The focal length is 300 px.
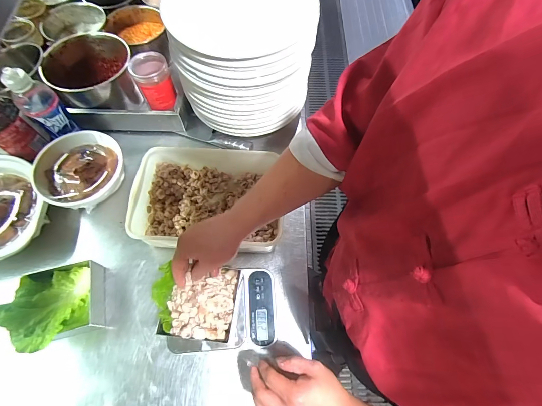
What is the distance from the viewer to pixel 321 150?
15.73 inches

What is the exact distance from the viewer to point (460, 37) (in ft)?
0.73

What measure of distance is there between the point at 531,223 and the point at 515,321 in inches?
2.54

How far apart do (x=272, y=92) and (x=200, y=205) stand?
30.1 cm

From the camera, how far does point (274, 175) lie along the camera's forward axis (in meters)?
0.41

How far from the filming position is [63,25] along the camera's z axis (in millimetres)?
833

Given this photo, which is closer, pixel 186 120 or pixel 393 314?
pixel 393 314

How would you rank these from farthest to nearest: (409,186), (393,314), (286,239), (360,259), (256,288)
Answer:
(286,239)
(256,288)
(360,259)
(393,314)
(409,186)

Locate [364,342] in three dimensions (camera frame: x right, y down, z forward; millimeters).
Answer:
(108, 162, 347)

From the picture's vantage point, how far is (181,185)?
673 millimetres

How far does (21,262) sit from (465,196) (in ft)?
2.59

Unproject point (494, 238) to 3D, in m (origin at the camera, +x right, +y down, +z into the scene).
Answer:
(0.154, 0.024, 0.208)

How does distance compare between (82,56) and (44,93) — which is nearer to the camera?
(44,93)

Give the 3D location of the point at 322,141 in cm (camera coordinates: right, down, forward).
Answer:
(6.7, -8.0, 39.3)

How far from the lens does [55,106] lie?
623 mm

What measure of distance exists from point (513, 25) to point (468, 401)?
0.28m

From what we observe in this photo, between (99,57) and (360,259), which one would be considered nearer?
(360,259)

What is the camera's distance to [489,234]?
0.693 ft

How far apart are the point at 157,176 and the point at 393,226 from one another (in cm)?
51.9

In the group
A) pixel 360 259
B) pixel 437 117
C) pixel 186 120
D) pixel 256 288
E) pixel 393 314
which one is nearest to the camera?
pixel 437 117

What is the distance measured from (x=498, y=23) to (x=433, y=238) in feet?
0.53

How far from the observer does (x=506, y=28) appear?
19.4 cm

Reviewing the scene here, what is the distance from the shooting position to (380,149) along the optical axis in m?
0.32
